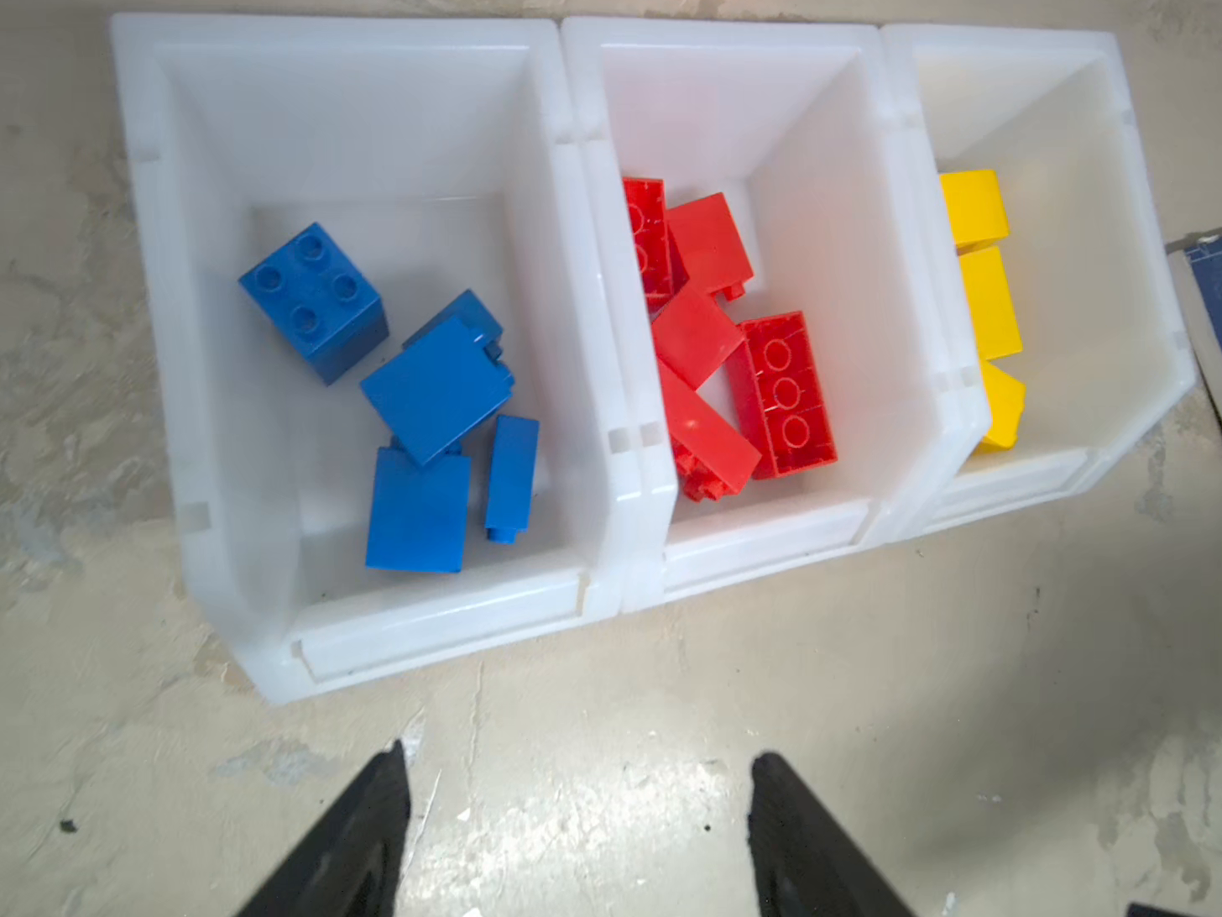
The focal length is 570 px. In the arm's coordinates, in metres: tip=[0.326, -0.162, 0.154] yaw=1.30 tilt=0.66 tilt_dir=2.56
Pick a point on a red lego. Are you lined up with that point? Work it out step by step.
Red lego: pixel (775, 388)
Where the gripper would land, going straight down: (495, 654)
Offset right in the image ≈ 0.115 m
Offset up in the image ≈ 0.102 m
Image right, in the arm's axes = (cos(yaw), sin(yaw)) = (cos(1.30), sin(1.30)) = (0.267, 0.964)
Image up, in the arm's axes = (-sin(yaw), cos(yaw)) = (-0.964, 0.267)
Move = offset right · image right + offset up · image up = 0.115 · (0.267, 0.964) + 0.102 · (-0.964, 0.267) = (-0.068, 0.138) m
New position = tip + move = (0.326, -0.162) + (-0.068, 0.138) = (0.258, -0.024) m
Distance to move = √((-0.068)² + 0.138²) = 0.154 m
Lined up (within 0.02 m)? 0.154 ≥ 0.02, so no
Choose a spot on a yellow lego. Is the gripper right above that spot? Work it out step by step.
Yellow lego: pixel (976, 210)
Where the gripper would land, going straight down: (495, 654)
Offset right in the image ≈ 0.219 m
Offset up in the image ≈ 0.186 m
Image right, in the arm's axes = (cos(yaw), sin(yaw)) = (cos(1.30), sin(1.30)) = (0.267, 0.964)
Image up, in the arm's axes = (-sin(yaw), cos(yaw)) = (-0.964, 0.267)
Move = offset right · image right + offset up · image up = 0.219 · (0.267, 0.964) + 0.186 · (-0.964, 0.267) = (-0.121, 0.261) m
New position = tip + move = (0.326, -0.162) + (-0.121, 0.261) = (0.205, 0.099) m
Distance to move = √((-0.121)² + 0.261²) = 0.288 m
Lined up (within 0.02 m)? 0.288 ≥ 0.02, so no
